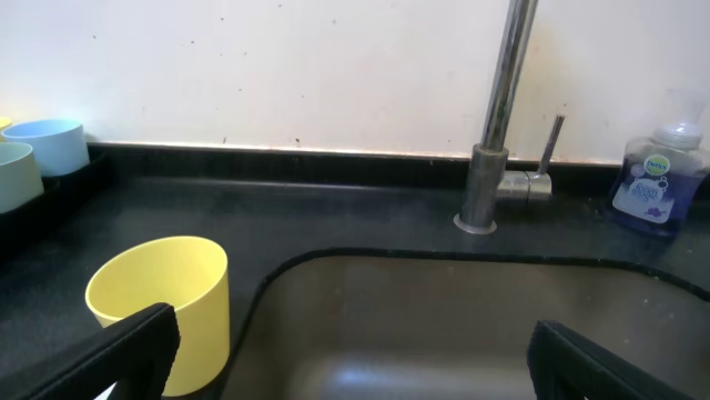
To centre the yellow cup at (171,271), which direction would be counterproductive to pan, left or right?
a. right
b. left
a.
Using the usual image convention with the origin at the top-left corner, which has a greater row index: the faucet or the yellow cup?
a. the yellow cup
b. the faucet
a.
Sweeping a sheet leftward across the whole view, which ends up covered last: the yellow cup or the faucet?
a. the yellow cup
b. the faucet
a.
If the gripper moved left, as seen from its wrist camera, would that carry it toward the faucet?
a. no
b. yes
a.
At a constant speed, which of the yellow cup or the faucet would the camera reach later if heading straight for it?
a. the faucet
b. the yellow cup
a.
